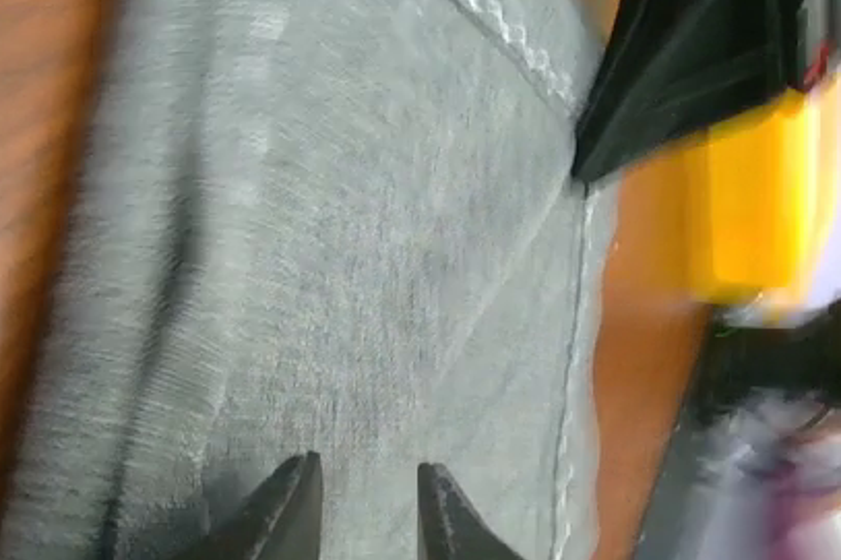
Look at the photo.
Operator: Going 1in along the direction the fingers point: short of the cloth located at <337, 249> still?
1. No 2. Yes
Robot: 2.
